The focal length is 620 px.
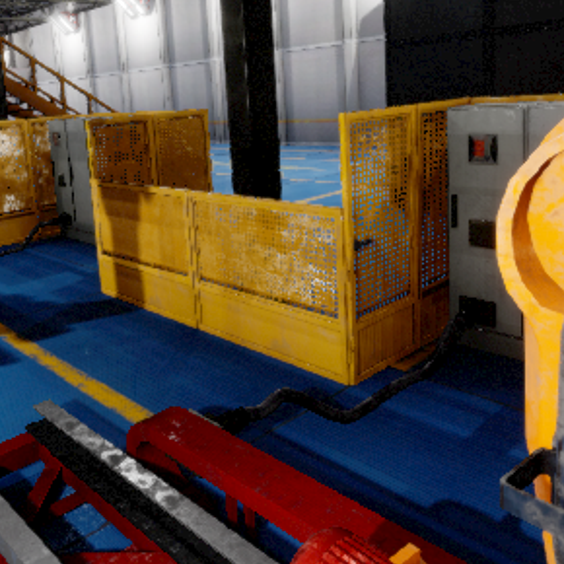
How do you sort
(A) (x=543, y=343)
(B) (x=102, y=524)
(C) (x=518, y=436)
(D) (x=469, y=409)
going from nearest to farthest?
1. (A) (x=543, y=343)
2. (B) (x=102, y=524)
3. (C) (x=518, y=436)
4. (D) (x=469, y=409)

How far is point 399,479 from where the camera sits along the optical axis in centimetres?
425

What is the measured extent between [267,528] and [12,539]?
1411 millimetres

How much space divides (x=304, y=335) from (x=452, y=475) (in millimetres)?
1814

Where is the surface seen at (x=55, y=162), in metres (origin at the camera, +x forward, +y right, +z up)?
(10.88, -4.20, 2.22)

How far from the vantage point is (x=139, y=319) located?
7.06 metres

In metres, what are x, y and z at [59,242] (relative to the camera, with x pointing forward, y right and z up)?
(10.97, -4.09, 0.76)

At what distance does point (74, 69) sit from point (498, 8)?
111 ft

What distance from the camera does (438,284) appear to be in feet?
20.5

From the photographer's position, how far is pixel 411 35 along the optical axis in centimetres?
1125

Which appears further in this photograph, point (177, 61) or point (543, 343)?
point (177, 61)

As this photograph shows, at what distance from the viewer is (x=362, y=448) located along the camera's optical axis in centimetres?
458

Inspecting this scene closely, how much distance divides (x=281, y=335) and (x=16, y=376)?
250 centimetres

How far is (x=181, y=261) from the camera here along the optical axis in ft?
22.0

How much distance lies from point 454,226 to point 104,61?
34.3 meters

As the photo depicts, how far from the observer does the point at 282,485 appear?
3.16 metres

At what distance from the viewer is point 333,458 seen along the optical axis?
4.47m

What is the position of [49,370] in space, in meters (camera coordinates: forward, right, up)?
(5.86, -2.23, -0.81)

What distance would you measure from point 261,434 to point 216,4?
88.9ft

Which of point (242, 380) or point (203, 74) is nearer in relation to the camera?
point (242, 380)

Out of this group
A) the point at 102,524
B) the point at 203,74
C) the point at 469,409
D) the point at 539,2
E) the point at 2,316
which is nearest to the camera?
the point at 102,524

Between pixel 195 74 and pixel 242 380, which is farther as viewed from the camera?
pixel 195 74

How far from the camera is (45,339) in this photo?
260 inches
